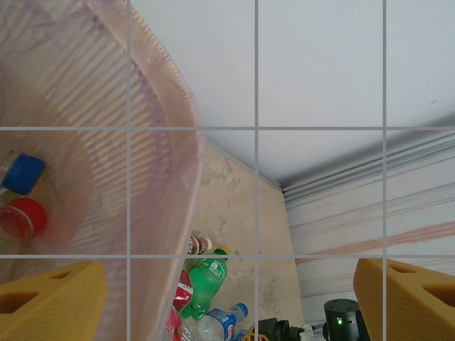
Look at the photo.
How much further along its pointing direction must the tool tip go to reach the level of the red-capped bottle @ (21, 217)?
11.4cm
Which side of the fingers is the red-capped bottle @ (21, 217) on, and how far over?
16.8cm left
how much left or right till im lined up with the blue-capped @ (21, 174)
17.2cm left
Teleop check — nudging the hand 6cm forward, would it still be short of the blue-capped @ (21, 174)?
yes
